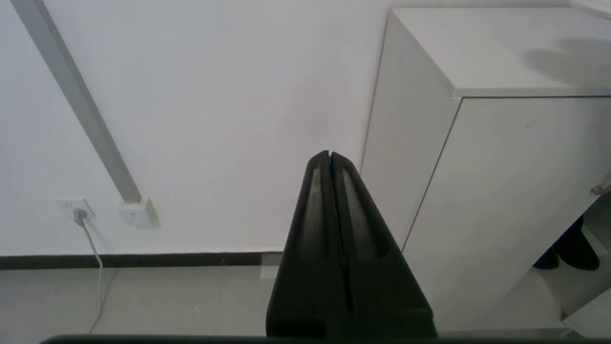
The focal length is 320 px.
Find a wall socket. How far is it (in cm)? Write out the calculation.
Location: (69, 204)
Endpoints: (61, 208), (90, 207)
Span in the image = sqrt((90 - 61)^2 + (208 - 207)^2) = 29 px
True span: about 6.9 cm
Depth = focal length * true span / span in the image = 320 * 6.9 / 29 = 76.1 cm
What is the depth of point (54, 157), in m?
0.64
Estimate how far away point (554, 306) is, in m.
0.72
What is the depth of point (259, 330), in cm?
77.2
